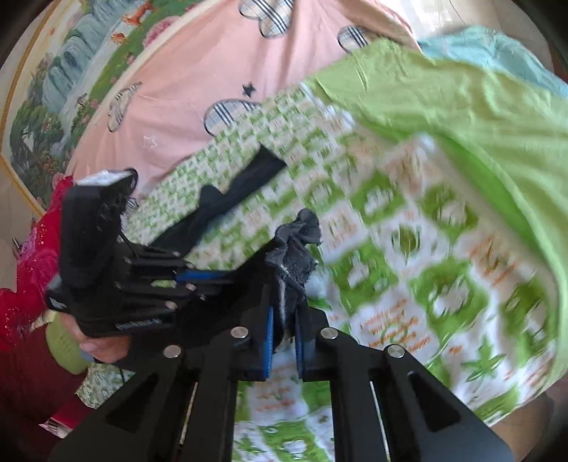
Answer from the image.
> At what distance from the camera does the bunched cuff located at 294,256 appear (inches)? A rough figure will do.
That's 5 inches.
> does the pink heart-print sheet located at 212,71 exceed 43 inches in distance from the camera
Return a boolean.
false
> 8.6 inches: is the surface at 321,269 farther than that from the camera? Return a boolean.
false
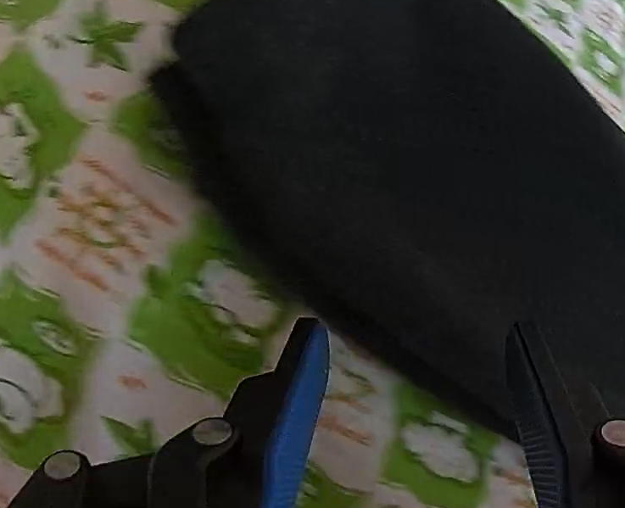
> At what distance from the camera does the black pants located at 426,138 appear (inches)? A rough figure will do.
That's 6 inches.
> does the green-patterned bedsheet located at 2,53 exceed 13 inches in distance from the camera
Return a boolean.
false
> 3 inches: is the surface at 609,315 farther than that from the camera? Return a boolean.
true
